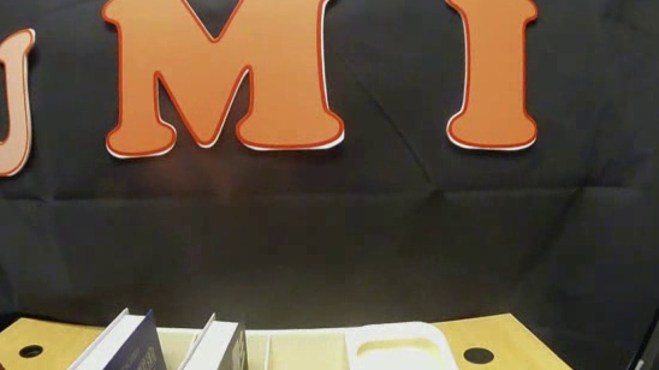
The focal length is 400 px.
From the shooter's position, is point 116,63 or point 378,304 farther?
point 378,304

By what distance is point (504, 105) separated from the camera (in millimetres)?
535

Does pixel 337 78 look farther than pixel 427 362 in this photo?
Yes

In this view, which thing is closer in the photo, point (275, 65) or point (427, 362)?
point (427, 362)

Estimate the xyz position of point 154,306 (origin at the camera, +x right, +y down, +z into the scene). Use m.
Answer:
(-0.318, 0.249, 0.630)

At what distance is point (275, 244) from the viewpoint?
59.3cm

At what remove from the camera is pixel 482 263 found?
2.080 feet

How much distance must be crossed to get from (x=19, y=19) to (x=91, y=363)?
677mm

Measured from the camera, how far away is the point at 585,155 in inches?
22.27

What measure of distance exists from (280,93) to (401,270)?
37.1 centimetres

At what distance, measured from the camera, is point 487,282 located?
65.5 centimetres

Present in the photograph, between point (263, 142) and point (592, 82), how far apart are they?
55.7 cm

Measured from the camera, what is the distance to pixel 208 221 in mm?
575

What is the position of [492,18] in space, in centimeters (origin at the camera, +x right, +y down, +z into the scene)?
(24.9, -28.9, 50.4)

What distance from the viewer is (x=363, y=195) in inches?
22.29

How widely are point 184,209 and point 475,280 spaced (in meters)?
0.516

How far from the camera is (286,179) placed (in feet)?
1.813

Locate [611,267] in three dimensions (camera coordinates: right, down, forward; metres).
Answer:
(0.576, 0.163, 0.621)

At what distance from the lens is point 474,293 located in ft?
2.181

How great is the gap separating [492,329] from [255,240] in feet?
1.580

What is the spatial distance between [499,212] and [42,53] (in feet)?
2.674
